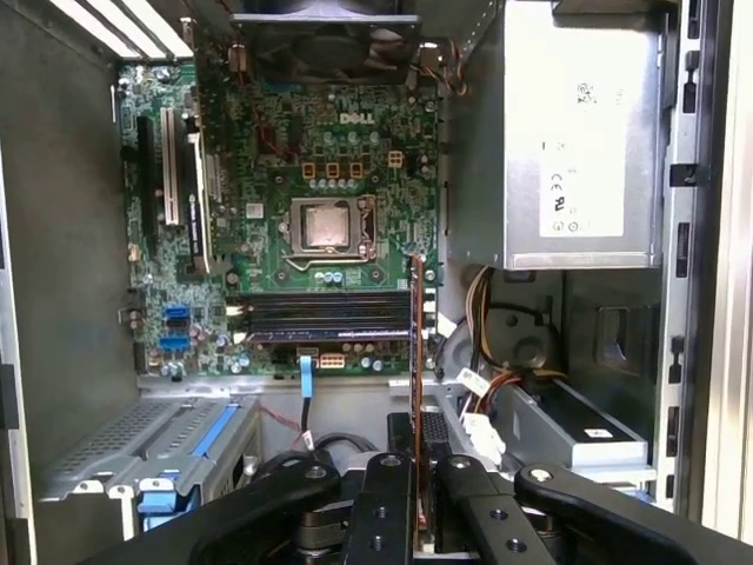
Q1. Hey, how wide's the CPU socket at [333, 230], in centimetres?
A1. The CPU socket at [333, 230]: about 4.9 centimetres.

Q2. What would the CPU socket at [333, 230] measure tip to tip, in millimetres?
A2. I'd say 70 millimetres.

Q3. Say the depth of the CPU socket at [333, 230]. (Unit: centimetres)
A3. It's 36.2 centimetres away.

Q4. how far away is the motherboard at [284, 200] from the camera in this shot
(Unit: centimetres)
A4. Maybe 36.4 centimetres.

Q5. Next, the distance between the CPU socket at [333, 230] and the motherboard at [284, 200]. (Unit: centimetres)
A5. My estimate is 4.6 centimetres.

